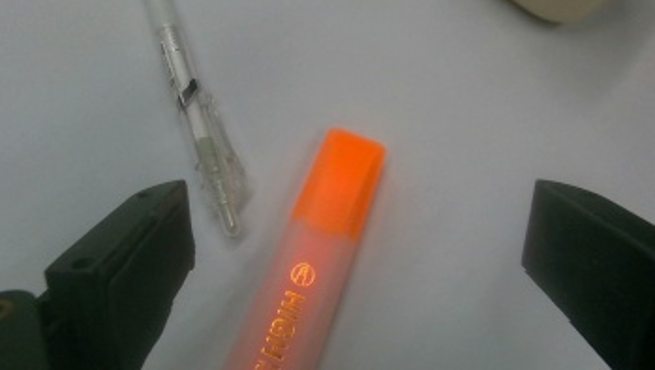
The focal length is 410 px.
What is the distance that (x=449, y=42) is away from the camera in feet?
0.64

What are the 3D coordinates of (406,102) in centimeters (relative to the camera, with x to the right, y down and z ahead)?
(3.4, -3.6, 17.9)

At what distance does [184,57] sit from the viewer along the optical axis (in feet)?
0.55

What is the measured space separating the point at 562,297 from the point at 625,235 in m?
0.02

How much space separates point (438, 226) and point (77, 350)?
12.4cm

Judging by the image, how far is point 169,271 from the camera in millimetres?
84

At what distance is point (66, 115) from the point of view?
159 mm

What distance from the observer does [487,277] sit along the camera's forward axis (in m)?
0.15

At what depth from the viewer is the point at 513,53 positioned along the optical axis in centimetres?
19.8

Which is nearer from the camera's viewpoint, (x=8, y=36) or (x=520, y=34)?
(x=8, y=36)

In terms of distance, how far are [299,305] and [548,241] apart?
0.07 meters

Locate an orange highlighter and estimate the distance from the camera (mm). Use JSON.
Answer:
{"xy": [314, 269], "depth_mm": 131}

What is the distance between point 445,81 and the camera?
0.610 ft

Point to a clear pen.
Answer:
(192, 102)

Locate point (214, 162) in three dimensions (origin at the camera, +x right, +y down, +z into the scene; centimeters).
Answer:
(-4.1, -0.8, 14.6)

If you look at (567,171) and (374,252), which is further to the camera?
(567,171)

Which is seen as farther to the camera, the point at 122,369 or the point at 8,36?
the point at 8,36

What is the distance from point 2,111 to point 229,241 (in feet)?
0.35

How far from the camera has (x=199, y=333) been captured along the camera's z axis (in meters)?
0.13
